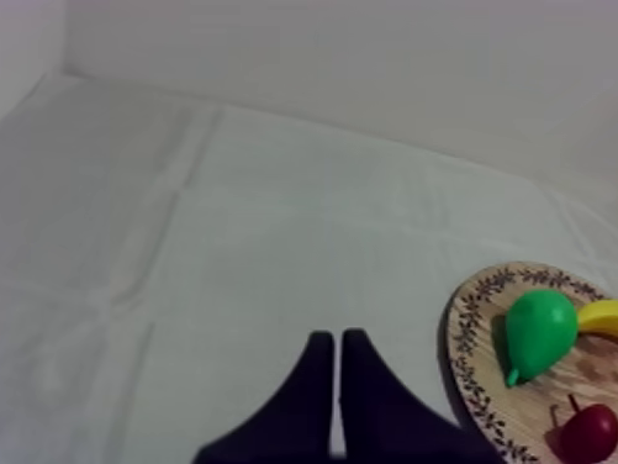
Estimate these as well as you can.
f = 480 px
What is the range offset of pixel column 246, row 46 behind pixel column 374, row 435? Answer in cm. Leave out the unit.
54.5
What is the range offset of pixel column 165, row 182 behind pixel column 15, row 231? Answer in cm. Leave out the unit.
10.6
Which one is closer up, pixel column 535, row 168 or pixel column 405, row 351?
pixel column 405, row 351
